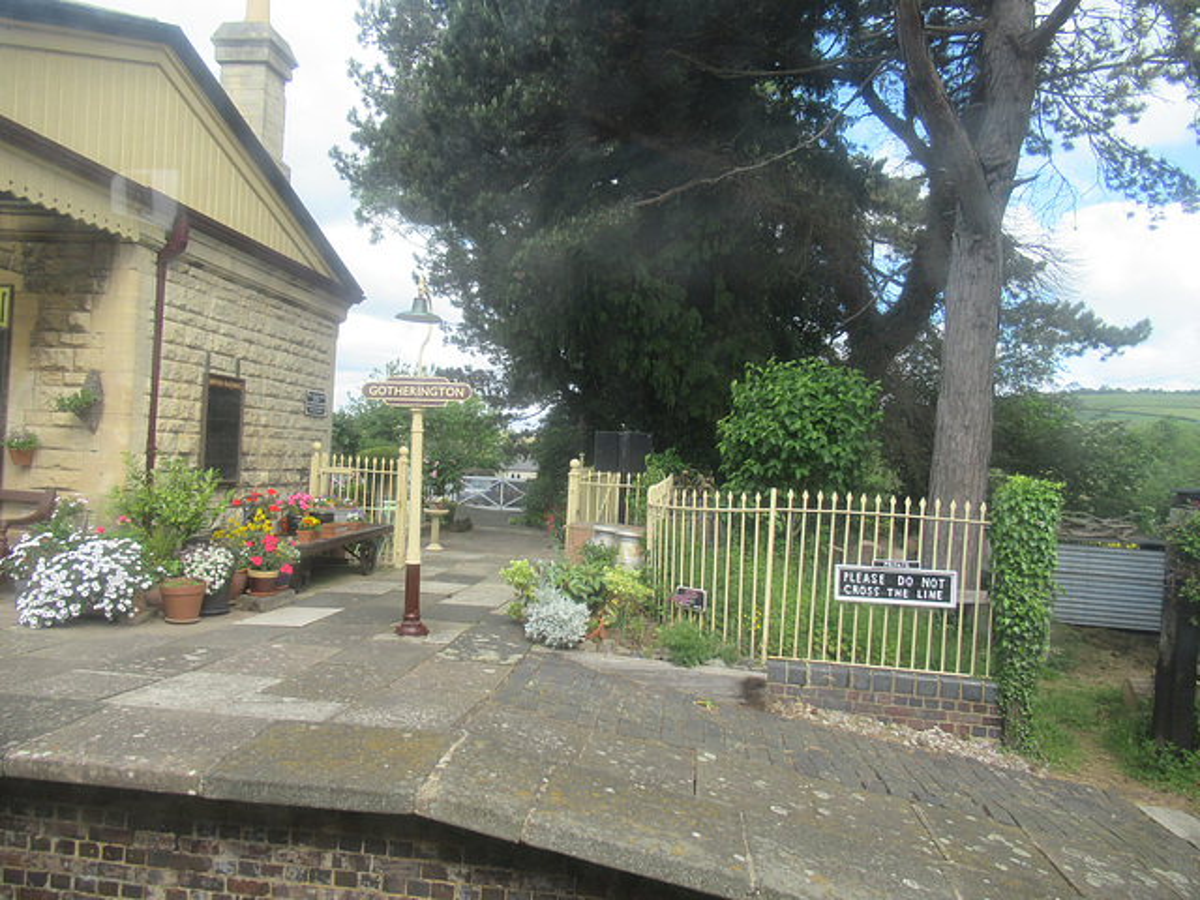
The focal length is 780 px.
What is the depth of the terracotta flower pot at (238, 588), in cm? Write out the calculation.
Edge pixels: (237, 569), (232, 604)
Real size ≈ 34.6 cm
Size in the image = √((237 - 232)² + (604 - 569)²) = 35 px
Distance = focal length · real size / size in the image = 780 · 34.6 / 35 = 771.1 cm
